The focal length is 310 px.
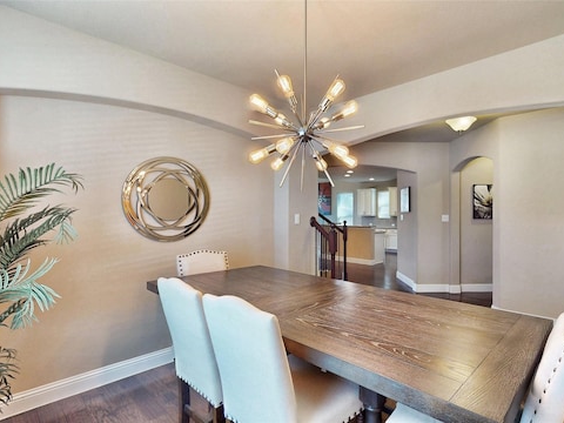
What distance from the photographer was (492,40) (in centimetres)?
206

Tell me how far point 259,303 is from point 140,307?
1.51 m

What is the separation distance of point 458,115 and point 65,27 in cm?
306

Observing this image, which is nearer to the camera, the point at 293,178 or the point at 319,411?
the point at 319,411

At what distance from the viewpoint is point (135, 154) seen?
2.81m

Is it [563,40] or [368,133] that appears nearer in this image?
[563,40]

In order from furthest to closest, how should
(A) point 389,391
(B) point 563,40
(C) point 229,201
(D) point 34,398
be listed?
(C) point 229,201
(D) point 34,398
(B) point 563,40
(A) point 389,391

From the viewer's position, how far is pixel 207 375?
161cm

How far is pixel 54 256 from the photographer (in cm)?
245

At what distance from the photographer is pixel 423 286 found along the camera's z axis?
489cm

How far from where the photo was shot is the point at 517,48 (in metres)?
2.14

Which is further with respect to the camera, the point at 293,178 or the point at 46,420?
the point at 293,178

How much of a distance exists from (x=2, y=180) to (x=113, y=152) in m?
0.69

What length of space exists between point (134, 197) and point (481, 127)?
4.26m

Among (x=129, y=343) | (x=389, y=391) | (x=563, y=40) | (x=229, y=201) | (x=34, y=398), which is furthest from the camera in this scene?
(x=229, y=201)

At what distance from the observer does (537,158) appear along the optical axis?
127 inches

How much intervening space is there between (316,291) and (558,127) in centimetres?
334

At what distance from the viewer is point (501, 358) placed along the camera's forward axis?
1045 millimetres

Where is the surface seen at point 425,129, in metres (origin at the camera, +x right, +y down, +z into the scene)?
(2.02, -1.14, 4.09)

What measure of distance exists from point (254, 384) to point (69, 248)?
1.96m

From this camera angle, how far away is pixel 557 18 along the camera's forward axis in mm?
1776

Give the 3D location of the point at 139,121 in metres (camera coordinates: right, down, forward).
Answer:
(-1.21, -0.78, 2.83)

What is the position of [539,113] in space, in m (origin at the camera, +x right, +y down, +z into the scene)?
(2.93, -1.12, 3.18)
